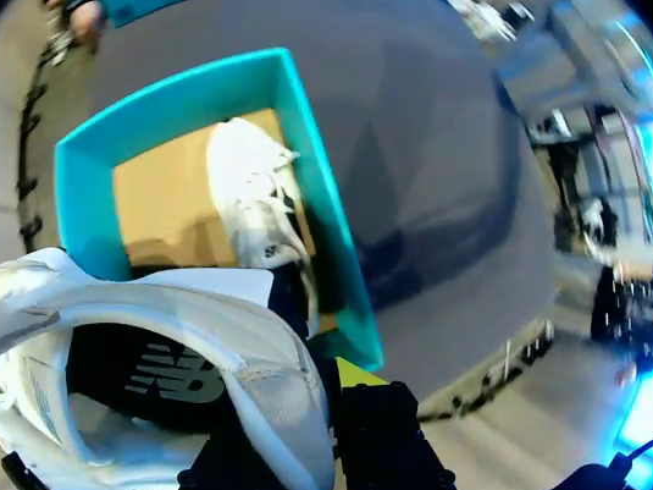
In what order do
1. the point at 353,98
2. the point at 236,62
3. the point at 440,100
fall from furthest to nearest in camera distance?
the point at 440,100 → the point at 353,98 → the point at 236,62

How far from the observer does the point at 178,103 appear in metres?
0.24

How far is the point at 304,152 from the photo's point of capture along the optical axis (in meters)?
0.27

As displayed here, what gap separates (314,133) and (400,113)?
268mm

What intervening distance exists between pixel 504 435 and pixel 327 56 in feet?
6.44

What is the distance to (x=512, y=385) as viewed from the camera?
139.2 centimetres

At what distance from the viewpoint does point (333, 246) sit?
0.917 feet

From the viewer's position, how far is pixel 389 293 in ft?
1.33

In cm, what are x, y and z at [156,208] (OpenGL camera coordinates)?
(-24.6, 5.7, -31.5)

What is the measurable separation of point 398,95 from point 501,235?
35.8 centimetres

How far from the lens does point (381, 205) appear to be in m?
0.40

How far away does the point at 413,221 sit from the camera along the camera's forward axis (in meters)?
0.42

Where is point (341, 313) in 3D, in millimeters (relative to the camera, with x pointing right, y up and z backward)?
(20, -92, -339)

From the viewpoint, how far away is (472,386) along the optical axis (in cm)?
140.9

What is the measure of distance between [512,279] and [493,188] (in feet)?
0.70

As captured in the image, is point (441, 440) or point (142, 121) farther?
point (441, 440)

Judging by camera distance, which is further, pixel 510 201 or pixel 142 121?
pixel 510 201

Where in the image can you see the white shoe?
(150, 365)
